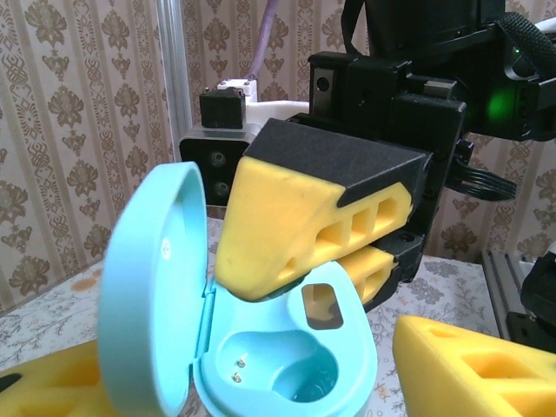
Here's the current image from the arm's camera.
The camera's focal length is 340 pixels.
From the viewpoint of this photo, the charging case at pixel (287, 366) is 7 cm away.
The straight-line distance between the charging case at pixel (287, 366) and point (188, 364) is 2 cm.
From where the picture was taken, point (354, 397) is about 6 cm away.
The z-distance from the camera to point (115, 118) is 71 cm.
